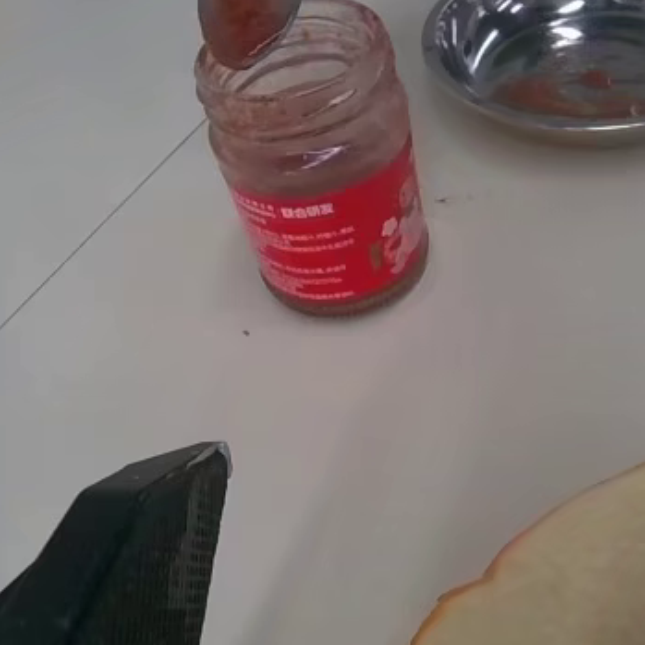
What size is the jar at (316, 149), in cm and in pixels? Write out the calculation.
Physical size ≈ 8.3 cm
Opposite edges: (285, 37), (361, 311)
Size in pixels = √((361 − 285)² + (311 − 37)²) = 284 px
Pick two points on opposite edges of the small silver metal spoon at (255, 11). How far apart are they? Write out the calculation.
Physical size ≈ 2.4 cm
Opposite edges: (198, 11), (296, 11)
Size in pixels = 296 − 198 = 98 px
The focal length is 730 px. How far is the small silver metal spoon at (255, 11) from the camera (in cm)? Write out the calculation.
Distance from the camera = focal length × physical size / size in pixels = 730 × 2.4 / 98 = 17.9 cm
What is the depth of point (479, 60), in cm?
31.1
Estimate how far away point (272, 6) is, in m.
0.181
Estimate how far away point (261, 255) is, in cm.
23.5
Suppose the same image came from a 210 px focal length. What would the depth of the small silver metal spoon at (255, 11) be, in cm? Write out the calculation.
Distance from the camera = focal length × physical size / size in pixels = 210 × 2.4 / 98 = 5.1 cm
